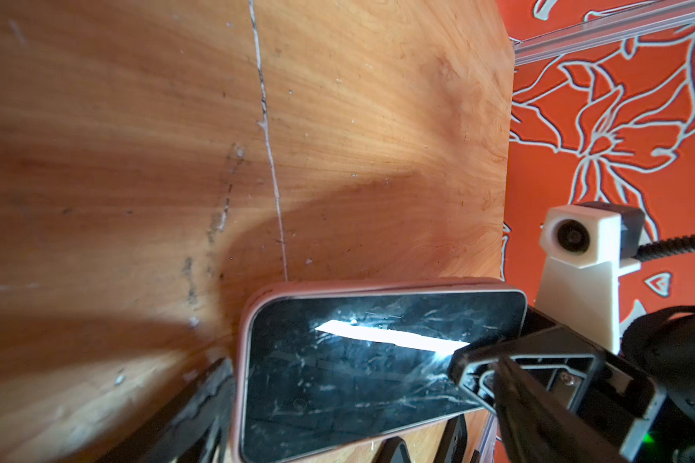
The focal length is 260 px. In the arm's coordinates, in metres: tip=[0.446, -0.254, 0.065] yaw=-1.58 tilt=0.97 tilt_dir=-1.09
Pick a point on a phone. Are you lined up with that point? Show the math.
Phone: at (344, 349)
Spot straight below the gripper: (321, 355)
Gap right in the image ≈ 0.010 m
Gap up in the image ≈ -0.001 m
Image right, in the arm's axes = (cos(yaw), sin(yaw)) = (cos(-1.58), sin(-1.58)) = (-0.009, -1.000)
Image up, in the arm's axes = (-sin(yaw), cos(yaw)) = (1.000, -0.009)
Move = gap right × image right + gap up × image up = 0.010 × (-0.009, -1.000) + (-0.001) × (1.000, -0.009) = (-0.001, -0.010) m
New position = tip + move = (0.446, -0.254) + (-0.001, -0.010) = (0.445, -0.264) m
Length of the move = √((-0.001)² + (-0.010)²) = 0.010 m
Lined up (within 0.02 m)? 0.010 < 0.02, so yes
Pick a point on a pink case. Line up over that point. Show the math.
Pink case: at (304, 290)
Spot straight below the gripper: (321, 355)
Gap right in the image ≈ -0.006 m
Gap up in the image ≈ 0.026 m
Image right, in the arm's axes = (cos(yaw), sin(yaw)) = (cos(-1.58), sin(-1.58)) = (-0.009, -1.000)
Image up, in the arm's axes = (-sin(yaw), cos(yaw)) = (1.000, -0.009)
Move = gap right × image right + gap up × image up = -0.006 × (-0.009, -1.000) + 0.026 × (1.000, -0.009) = (0.026, 0.006) m
New position = tip + move = (0.446, -0.254) + (0.026, 0.006) = (0.472, -0.248) m
Length of the move = √(0.026² + 0.006²) = 0.027 m
Lined up already (within 0.02 m)? 0.027 ≥ 0.02, so no
